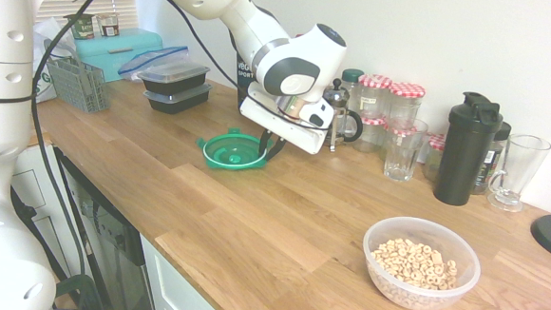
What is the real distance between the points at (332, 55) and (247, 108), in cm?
23.2
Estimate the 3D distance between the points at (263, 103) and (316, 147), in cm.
15.0
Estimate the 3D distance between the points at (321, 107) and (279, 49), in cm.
18.5
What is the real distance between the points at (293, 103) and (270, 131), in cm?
11.9
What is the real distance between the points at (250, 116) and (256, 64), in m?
0.19
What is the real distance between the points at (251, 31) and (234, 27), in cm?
3.1
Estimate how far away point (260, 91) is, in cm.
78.2
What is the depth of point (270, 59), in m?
0.63
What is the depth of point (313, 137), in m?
0.80
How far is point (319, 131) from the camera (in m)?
0.78
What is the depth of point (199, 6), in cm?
46.1
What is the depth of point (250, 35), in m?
0.66
